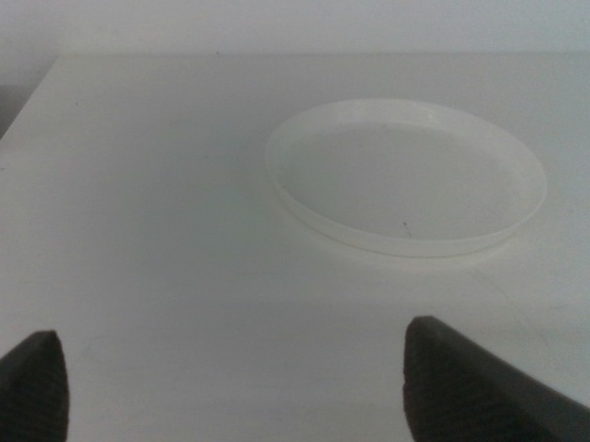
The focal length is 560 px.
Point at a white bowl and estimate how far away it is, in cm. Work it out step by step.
Position in the image: (401, 176)
Opposite edges: (271, 178), (545, 178)
Span in the image = 545 − 271 = 274 px
Real span ≈ 18.0 cm
Depth = focal length × real span ÷ span in the image = 560 × 18.0 ÷ 274 = 36.8 cm
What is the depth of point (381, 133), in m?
0.445
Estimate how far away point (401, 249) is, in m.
0.329
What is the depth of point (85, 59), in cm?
59.1
